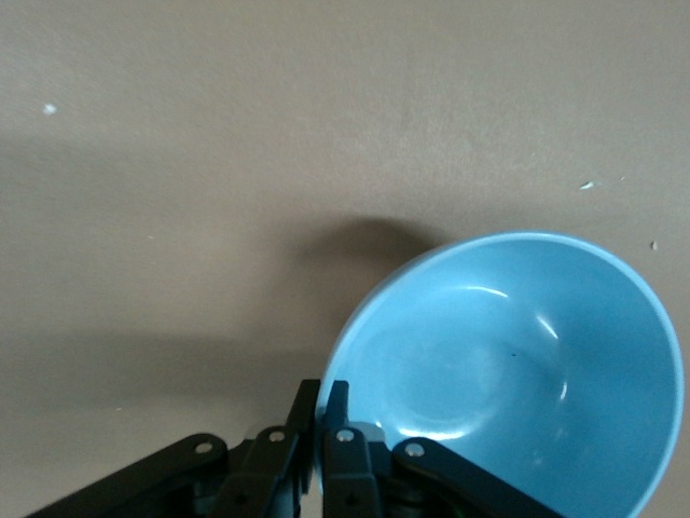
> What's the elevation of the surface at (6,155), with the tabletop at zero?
Its height is 0.0 inches.
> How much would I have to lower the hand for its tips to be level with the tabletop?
I'd estimate 1.3 inches.
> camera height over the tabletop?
The camera is at 6.9 inches.
